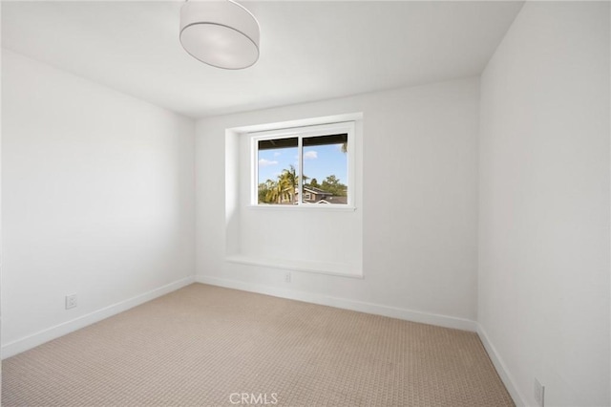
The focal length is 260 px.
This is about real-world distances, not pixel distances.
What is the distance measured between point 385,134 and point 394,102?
1.10 ft

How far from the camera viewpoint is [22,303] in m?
2.12

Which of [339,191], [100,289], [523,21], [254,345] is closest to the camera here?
[523,21]

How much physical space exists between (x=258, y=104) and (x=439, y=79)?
2.00 m

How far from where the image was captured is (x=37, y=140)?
2.19 m

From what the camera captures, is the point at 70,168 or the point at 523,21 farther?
the point at 70,168

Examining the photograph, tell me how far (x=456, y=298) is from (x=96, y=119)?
13.1 ft

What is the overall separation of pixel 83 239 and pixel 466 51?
3.76 m

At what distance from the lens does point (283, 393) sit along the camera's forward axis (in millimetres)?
1685

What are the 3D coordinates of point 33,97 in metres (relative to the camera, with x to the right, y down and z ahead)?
(-2.26, -0.88, 2.16)

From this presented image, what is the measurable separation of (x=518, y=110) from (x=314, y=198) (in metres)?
2.41

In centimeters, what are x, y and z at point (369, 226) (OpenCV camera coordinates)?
(71, 26, 287)

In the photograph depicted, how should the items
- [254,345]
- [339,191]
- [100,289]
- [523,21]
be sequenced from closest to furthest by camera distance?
[523,21], [254,345], [100,289], [339,191]

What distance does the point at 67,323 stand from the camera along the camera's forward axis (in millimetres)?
2400

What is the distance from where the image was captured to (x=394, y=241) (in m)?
2.76

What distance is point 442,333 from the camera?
2430 mm

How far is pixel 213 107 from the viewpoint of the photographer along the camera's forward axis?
332 cm

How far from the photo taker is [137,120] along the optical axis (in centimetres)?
302

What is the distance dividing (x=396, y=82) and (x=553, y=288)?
2111 mm

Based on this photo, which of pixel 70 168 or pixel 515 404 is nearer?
pixel 515 404

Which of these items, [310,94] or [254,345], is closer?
[254,345]

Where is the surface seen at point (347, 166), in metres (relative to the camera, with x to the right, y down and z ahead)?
(0.56, -0.48, 3.40)

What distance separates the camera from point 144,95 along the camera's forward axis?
2.91m
